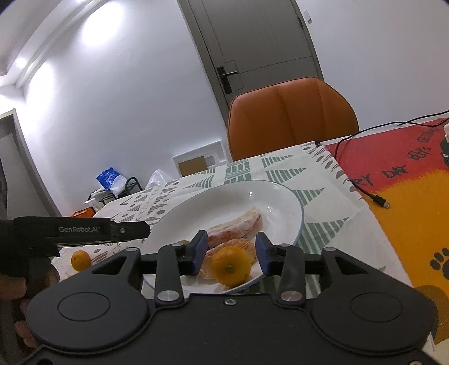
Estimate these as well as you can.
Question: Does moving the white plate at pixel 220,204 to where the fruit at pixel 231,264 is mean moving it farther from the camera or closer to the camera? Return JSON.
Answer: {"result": "closer"}

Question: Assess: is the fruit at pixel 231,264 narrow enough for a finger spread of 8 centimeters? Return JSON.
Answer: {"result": true}

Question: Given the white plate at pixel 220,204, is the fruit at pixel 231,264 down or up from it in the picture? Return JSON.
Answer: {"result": "down"}

